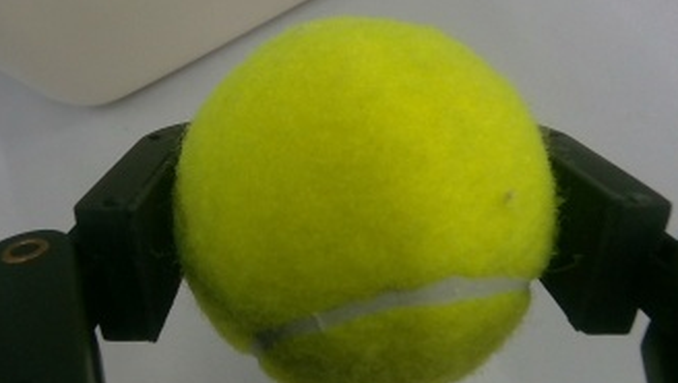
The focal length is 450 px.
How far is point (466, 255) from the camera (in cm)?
6.6
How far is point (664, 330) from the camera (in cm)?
6.8
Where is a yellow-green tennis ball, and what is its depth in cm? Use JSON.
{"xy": [364, 197], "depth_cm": 6.6}
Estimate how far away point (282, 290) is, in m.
0.07
